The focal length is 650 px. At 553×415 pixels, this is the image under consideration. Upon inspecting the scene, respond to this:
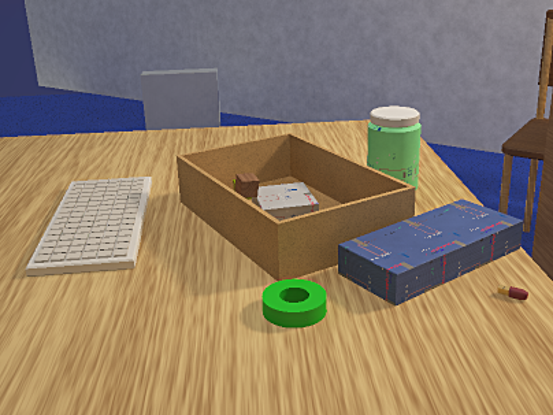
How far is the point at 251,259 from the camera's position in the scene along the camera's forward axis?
0.816 m

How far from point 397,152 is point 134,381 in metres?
0.527

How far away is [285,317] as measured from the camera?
669 millimetres

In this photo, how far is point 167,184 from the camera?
107.4 cm

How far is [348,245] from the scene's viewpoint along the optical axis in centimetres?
75.6

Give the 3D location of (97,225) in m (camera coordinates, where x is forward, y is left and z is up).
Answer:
(0.887, 0.243, -0.024)

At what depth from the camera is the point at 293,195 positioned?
0.928 meters

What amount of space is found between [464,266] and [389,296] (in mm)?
112

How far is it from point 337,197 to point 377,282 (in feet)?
0.891

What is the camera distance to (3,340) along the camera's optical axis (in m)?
0.668

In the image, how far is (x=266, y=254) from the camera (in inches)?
30.47

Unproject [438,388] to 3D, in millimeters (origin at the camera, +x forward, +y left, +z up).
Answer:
(580, -142, -158)

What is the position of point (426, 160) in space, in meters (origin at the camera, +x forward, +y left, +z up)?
(1.140, -0.260, 0.081)

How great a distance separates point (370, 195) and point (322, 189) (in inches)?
4.77

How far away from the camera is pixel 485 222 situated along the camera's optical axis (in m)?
0.803

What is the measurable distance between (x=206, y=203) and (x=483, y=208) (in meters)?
0.369

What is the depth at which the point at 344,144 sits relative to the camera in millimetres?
1243
